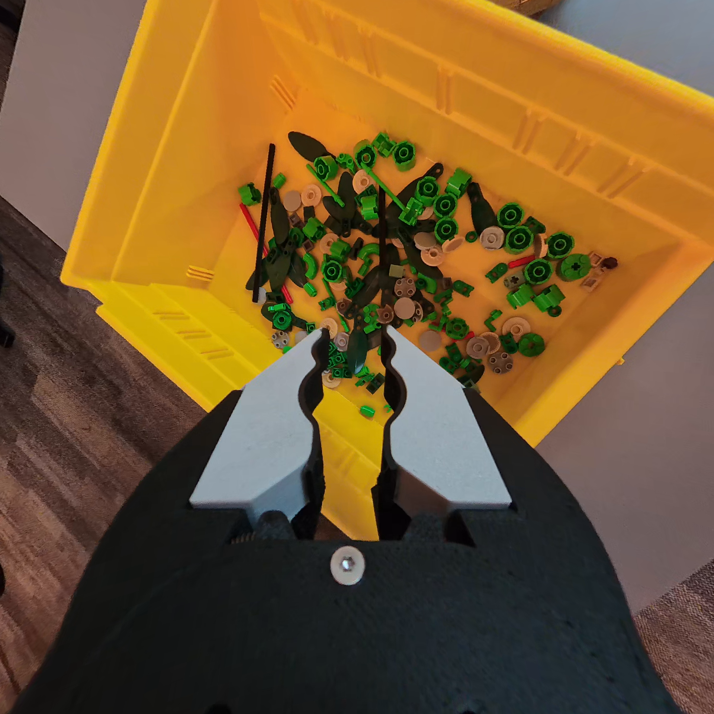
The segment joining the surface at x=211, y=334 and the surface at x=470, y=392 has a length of 197 millimeters.
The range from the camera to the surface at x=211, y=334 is 224 millimeters.
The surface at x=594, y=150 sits 129 millimeters from the camera.
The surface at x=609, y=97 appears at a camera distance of 108 millimeters.
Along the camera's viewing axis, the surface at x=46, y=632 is 1730 millimeters out.
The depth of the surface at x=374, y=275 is 227 millimeters.
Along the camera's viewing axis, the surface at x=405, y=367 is 104 millimeters out.
